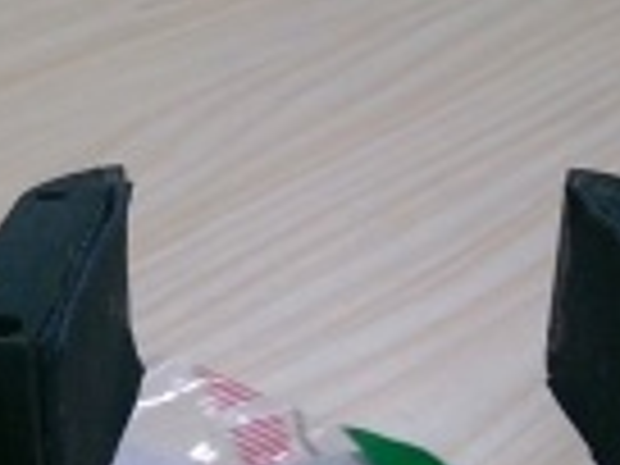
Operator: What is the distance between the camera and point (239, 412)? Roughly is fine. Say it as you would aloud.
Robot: One hundred seventy-four millimetres.
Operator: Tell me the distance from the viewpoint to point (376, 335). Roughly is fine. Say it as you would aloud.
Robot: Two hundred forty-seven millimetres.
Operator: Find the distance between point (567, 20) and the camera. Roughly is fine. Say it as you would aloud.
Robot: Three hundred sixty-two millimetres.
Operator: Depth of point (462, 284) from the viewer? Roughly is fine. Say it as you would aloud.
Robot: Two hundred sixty-one millimetres.
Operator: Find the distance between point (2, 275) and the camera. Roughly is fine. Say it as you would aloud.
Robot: Eighty-five millimetres.
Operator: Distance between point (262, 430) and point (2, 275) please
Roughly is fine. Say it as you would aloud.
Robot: Ninety-seven millimetres.
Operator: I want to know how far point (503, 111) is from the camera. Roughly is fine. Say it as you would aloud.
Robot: Three hundred nineteen millimetres.
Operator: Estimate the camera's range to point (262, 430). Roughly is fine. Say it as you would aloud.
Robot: One hundred seventy-four millimetres.
